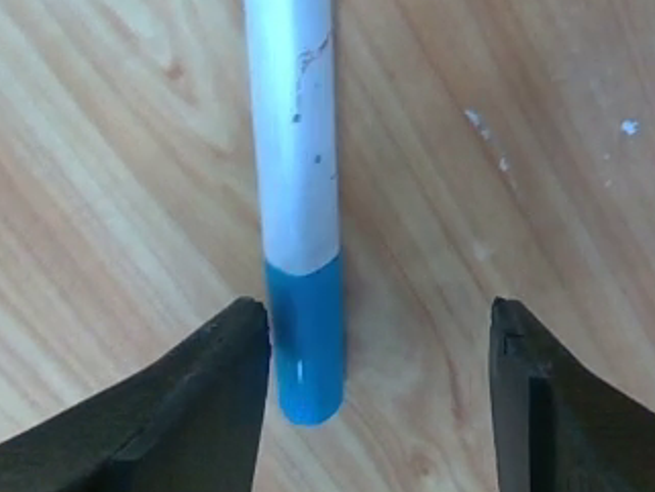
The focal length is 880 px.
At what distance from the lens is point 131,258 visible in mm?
158

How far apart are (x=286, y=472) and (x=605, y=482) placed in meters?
0.11

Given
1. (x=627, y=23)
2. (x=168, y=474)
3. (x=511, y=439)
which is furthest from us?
(x=627, y=23)

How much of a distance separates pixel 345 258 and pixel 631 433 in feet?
0.25

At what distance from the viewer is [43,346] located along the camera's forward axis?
0.548 ft

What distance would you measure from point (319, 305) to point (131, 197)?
37 millimetres

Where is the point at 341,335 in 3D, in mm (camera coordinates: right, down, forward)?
(3, 16, 158)

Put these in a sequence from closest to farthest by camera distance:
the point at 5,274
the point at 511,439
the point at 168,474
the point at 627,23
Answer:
the point at 168,474, the point at 511,439, the point at 627,23, the point at 5,274

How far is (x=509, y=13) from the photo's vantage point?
0.442 feet

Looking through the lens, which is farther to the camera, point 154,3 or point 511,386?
point 154,3

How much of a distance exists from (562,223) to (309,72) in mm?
51

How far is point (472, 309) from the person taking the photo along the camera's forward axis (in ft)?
0.52

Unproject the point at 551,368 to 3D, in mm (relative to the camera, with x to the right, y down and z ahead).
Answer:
(28, 15, 106)

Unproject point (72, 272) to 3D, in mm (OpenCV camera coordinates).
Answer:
(-44, 5, 160)

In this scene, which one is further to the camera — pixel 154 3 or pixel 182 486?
pixel 154 3

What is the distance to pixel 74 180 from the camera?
15.3 cm

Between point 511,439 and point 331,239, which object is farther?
point 331,239

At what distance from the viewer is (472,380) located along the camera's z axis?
6.44 inches

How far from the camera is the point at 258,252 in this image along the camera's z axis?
15.6 centimetres

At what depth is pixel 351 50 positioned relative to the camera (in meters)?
0.14

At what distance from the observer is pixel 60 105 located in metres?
0.15

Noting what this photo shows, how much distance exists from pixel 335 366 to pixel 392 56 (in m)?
0.06

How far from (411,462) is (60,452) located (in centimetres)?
9.9
